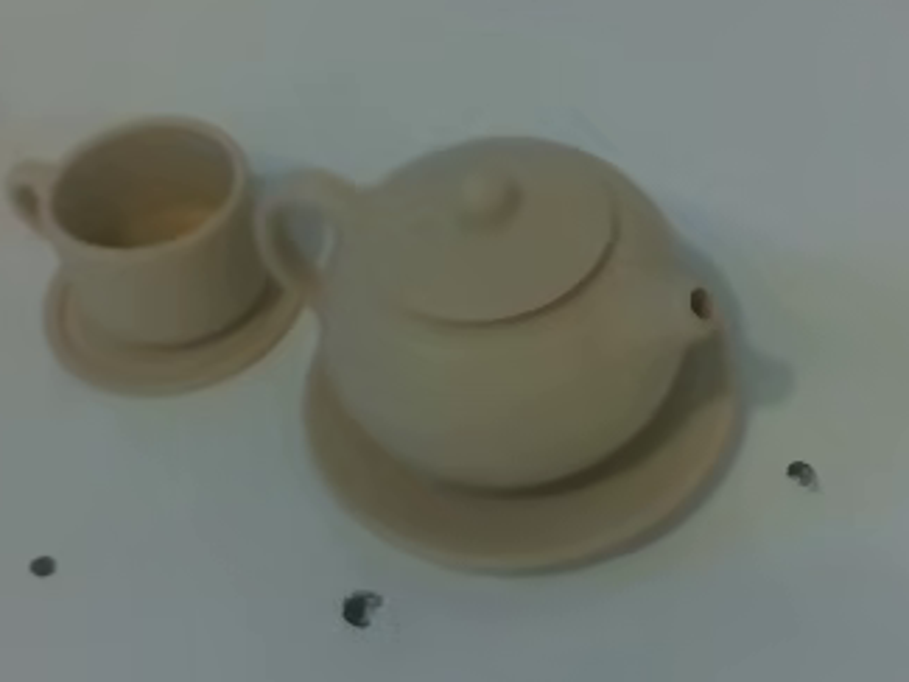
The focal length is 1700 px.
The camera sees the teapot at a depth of 365mm.
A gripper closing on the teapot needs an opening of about 85mm.
